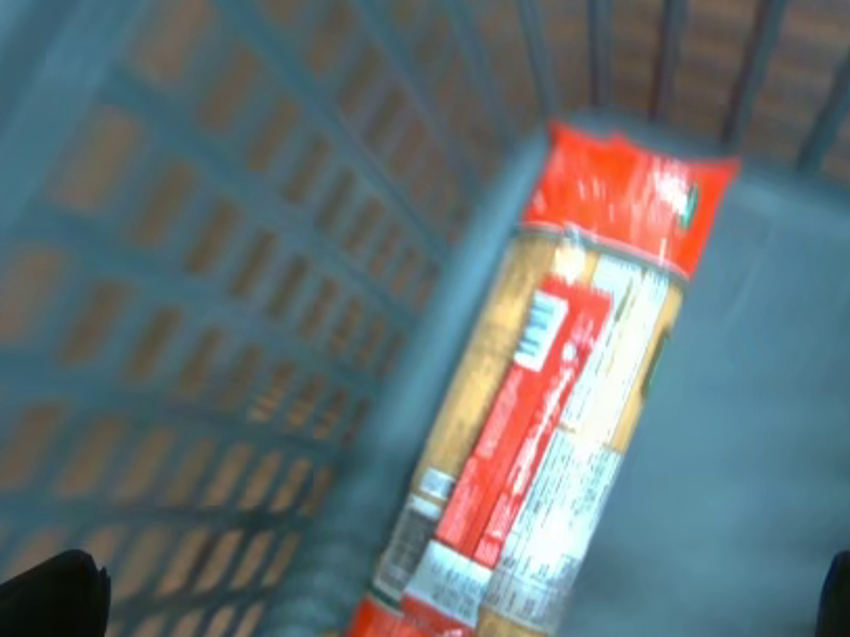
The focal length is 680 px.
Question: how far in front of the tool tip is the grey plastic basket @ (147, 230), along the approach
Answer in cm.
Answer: 10.3 cm

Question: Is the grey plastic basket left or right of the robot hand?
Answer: Left

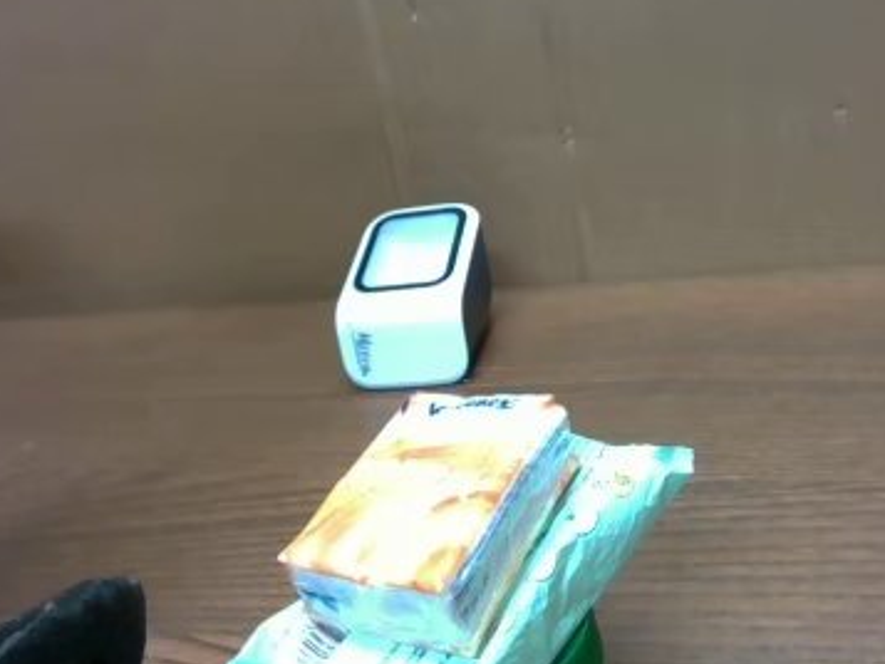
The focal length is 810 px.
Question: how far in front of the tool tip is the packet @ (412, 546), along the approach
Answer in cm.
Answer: 8.2 cm

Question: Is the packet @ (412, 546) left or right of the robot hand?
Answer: Left

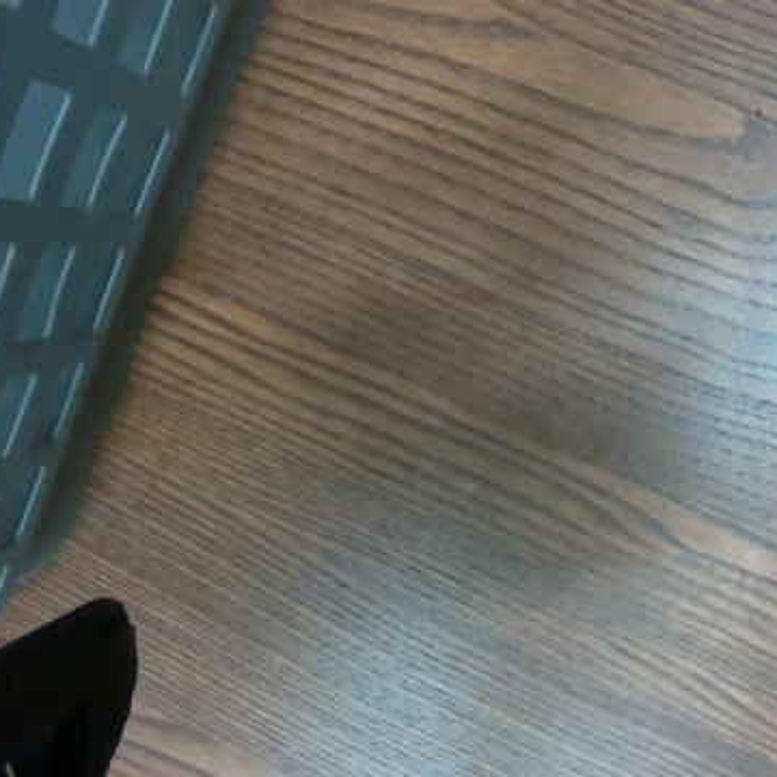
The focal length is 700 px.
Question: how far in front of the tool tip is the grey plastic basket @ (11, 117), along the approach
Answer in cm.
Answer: 8.3 cm

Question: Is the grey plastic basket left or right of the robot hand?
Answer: Left

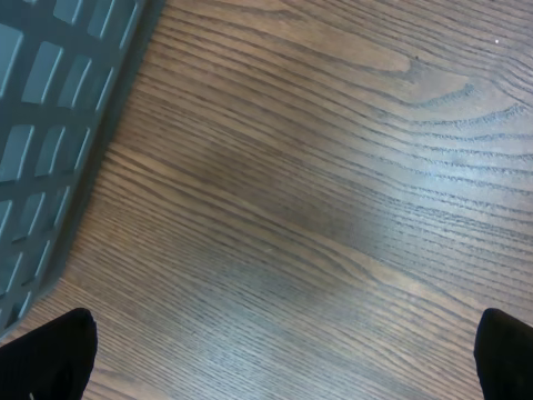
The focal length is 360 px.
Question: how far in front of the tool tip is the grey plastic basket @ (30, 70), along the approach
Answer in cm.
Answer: 8.2 cm

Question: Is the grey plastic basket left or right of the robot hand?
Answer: Left

